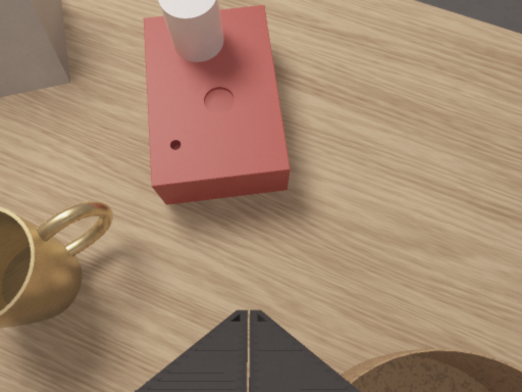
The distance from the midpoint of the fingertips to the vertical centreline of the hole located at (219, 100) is 6.2 inches.
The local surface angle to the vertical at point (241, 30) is 90°.
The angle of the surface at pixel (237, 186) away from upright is 0°.
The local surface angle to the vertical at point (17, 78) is 28°.
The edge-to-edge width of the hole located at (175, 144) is 0.3 inches.
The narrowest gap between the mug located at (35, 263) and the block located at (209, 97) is 1.2 inches.
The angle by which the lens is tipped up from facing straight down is 18°.
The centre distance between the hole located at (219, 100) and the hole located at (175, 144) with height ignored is 1.8 inches.
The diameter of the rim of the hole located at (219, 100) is 0.9 inches.
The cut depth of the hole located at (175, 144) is 0.4 inches.
